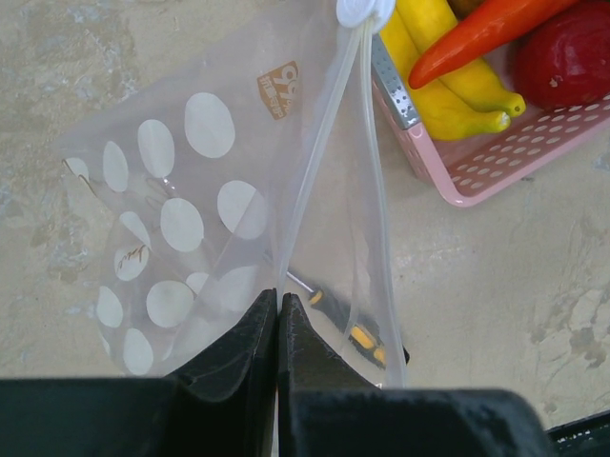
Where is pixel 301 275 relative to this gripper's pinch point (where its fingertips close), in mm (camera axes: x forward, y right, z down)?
(205, 6, 15)

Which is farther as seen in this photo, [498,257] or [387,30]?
[498,257]

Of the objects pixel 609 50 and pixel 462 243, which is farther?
pixel 462 243

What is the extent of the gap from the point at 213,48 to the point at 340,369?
11.56 inches

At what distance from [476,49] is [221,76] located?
182 mm

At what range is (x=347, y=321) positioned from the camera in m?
0.360

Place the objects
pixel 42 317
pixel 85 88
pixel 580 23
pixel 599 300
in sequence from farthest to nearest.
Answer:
pixel 599 300
pixel 42 317
pixel 85 88
pixel 580 23

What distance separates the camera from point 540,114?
1.055 feet

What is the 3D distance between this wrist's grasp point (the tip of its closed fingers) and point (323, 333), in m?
0.223

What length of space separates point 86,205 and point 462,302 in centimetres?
33.3

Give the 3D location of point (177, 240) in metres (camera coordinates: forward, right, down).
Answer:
(0.328, -0.102, 0.010)

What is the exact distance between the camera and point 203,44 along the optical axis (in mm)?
311

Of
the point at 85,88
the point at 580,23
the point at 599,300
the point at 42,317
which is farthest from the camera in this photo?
the point at 599,300

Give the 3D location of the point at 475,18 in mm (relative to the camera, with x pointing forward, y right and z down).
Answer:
(264, 109, -135)

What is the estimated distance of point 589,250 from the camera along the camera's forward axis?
0.376 m

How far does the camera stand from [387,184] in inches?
13.64

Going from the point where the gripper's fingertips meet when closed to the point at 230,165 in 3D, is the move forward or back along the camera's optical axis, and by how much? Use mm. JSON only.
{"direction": "forward", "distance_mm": 176}

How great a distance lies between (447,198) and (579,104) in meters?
0.123

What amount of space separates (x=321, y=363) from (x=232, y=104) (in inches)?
10.75

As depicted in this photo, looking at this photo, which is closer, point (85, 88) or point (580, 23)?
point (580, 23)

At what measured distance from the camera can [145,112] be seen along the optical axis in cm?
31.2

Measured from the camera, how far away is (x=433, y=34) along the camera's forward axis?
0.943ft

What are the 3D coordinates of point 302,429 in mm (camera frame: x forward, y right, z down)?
(30, 0, 15)

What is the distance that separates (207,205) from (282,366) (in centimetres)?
25.5

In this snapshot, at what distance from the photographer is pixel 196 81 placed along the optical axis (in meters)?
0.315

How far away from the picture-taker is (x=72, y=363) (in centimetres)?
35.0

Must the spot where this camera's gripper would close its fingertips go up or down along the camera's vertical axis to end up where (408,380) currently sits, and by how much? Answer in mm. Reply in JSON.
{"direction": "down", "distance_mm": 117}
